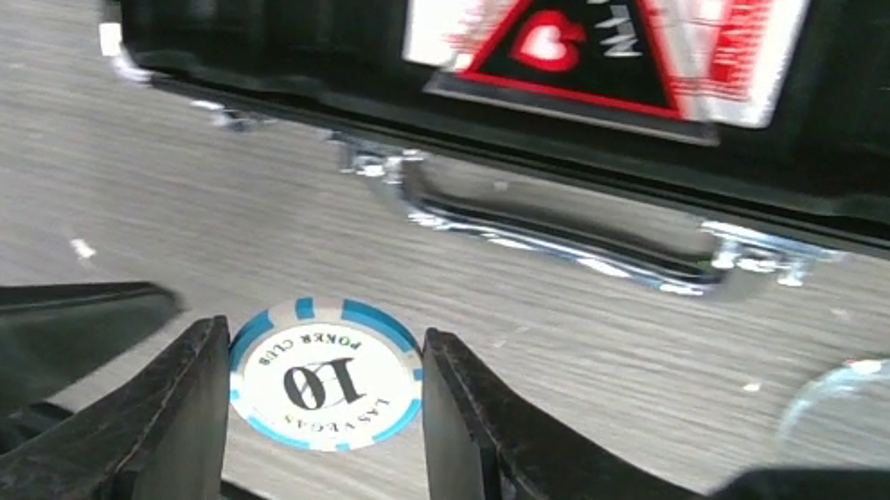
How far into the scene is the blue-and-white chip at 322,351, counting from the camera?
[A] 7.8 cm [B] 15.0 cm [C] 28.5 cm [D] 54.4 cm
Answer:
B
